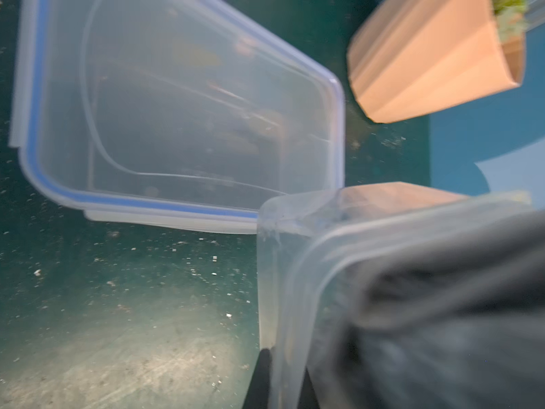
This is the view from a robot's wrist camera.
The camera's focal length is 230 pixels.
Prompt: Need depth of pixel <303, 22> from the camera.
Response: It's about 34.8 cm away.

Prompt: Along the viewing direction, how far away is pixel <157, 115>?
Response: The camera is 22.6 cm from pixel <157, 115>.

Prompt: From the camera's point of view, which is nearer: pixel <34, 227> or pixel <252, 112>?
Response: Looks like pixel <34, 227>.

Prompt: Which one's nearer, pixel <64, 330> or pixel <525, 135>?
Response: Pixel <64, 330> is closer to the camera.

